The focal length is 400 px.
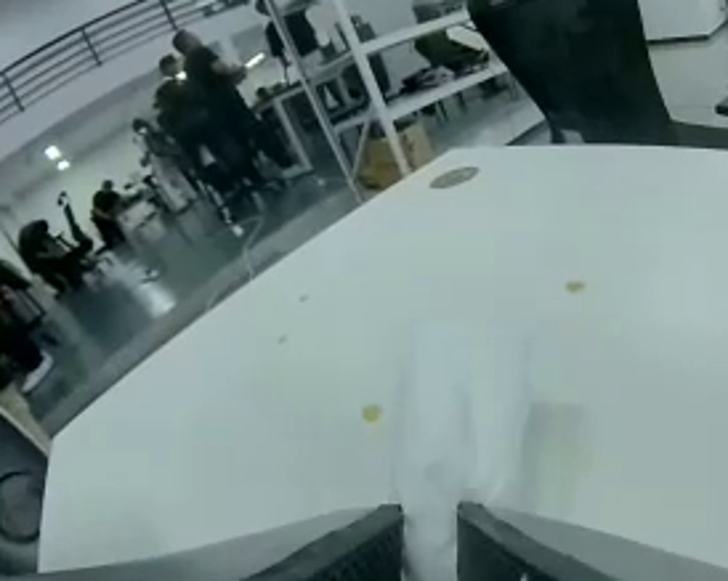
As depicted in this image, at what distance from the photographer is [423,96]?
2108 mm

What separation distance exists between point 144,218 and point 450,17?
3.874 meters

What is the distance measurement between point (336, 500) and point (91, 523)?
204 mm

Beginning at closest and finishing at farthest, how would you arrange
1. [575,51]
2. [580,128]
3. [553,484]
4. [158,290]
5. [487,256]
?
[553,484] < [487,256] < [575,51] < [580,128] < [158,290]

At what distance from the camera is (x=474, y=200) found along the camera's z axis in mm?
369

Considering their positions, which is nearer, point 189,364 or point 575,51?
point 189,364

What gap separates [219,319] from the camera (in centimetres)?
40.4

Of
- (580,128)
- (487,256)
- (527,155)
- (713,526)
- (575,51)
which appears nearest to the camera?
(713,526)

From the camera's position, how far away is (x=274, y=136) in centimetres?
351.8

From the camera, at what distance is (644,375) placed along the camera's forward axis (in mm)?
147

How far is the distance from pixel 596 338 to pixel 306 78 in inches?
99.05

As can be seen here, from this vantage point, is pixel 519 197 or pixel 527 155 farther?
pixel 527 155

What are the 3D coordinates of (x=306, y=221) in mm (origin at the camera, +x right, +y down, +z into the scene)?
(-377, -452, 2641)

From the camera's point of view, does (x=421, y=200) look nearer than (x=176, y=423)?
No

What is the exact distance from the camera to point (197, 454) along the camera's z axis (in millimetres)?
246

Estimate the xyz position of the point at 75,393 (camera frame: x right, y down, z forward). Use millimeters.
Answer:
(-1775, 596, 2201)

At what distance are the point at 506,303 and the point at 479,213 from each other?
5.39 inches

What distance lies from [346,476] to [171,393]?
213 mm

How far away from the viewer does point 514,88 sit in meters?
3.245

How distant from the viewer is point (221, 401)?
0.926ft

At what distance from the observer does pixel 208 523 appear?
0.637ft

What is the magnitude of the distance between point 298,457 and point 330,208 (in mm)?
2569

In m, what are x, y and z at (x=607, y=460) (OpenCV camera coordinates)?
(0.091, 0.065, 0.127)
